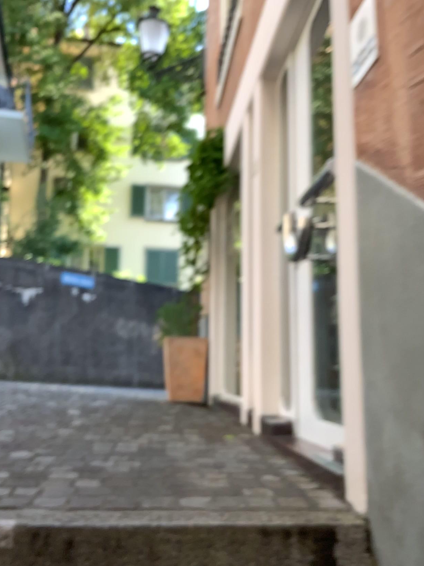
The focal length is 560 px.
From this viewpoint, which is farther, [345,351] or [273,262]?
[273,262]

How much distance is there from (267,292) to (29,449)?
1.47 m

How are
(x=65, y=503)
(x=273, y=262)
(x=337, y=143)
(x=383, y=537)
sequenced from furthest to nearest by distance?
1. (x=273, y=262)
2. (x=337, y=143)
3. (x=65, y=503)
4. (x=383, y=537)

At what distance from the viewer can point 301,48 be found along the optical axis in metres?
2.70

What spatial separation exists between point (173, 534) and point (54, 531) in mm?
295

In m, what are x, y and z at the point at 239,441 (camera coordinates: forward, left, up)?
(2.57, -0.13, -0.72)

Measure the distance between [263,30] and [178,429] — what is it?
2.21 m

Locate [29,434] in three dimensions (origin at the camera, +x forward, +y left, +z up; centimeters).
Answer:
(264, 86, -71)

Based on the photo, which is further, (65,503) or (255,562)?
(65,503)

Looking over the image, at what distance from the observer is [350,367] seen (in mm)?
1626

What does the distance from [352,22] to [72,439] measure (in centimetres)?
200

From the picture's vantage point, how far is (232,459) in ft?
7.06

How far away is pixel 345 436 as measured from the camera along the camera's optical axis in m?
1.64

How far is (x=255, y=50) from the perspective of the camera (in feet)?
10.9

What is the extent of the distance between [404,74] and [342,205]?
0.47 m

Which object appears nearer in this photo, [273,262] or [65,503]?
[65,503]

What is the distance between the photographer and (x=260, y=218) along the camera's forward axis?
10.6 ft

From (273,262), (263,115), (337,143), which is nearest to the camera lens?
(337,143)

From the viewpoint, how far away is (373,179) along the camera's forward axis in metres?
1.51

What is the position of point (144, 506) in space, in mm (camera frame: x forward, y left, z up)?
(1541, 184, -611)

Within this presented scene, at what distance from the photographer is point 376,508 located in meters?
1.45

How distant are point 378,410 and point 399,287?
1.09ft

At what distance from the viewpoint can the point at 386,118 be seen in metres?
1.46
